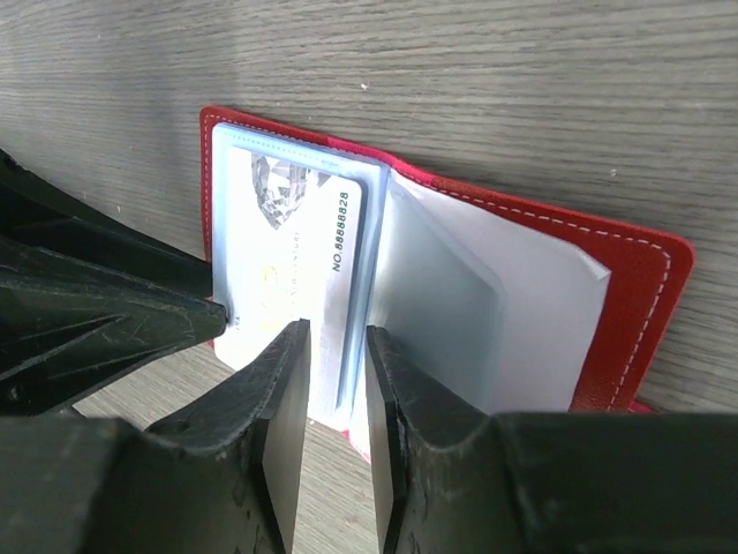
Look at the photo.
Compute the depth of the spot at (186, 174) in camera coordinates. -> 20.1 centimeters
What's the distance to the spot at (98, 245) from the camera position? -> 16.8 centimeters
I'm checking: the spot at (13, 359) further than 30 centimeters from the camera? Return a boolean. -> false
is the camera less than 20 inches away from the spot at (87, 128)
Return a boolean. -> true
